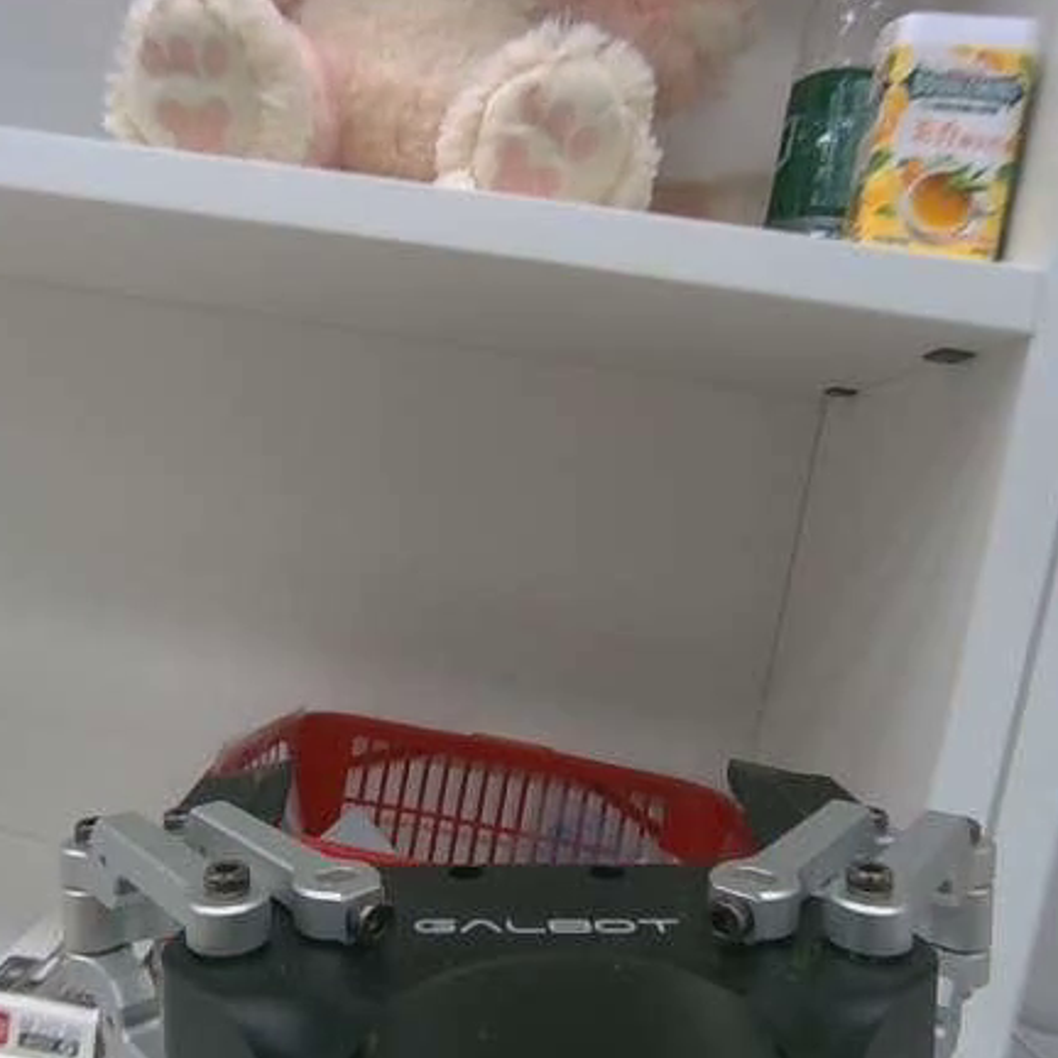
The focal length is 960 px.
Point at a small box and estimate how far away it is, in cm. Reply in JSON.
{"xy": [953, 74], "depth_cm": 29.0}
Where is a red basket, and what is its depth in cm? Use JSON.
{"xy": [454, 797], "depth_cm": 53.2}
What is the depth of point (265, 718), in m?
0.553
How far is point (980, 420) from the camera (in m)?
0.292
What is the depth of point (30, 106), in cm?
53.7
